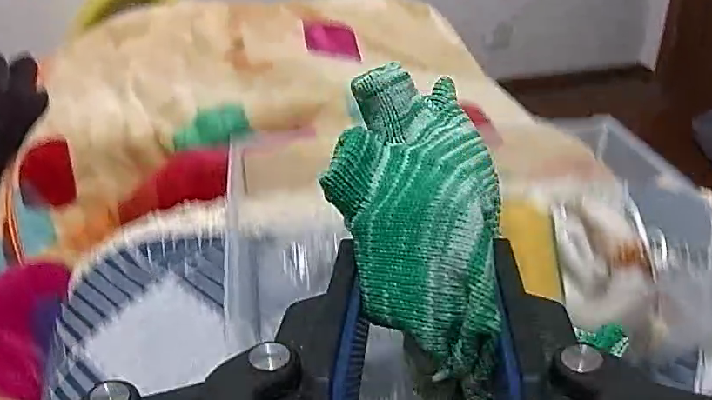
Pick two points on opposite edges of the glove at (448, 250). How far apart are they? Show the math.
Real span ~ 3.0 cm
Edge pixels: (358, 281), (499, 233)
Apparent span = sqrt((499 - 358)**2 + (281 - 233)**2) = 149 px
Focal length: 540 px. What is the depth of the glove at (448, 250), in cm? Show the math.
Distance = focal length * real span / apparent span = 540 * 3.0 / 149 = 10.9 cm
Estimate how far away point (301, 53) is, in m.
0.735
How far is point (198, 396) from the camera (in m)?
0.070
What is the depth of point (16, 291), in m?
0.364
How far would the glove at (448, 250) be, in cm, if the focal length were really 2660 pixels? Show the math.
Distance = focal length * real span / apparent span = 2660 * 3.0 / 149 = 53.6 cm
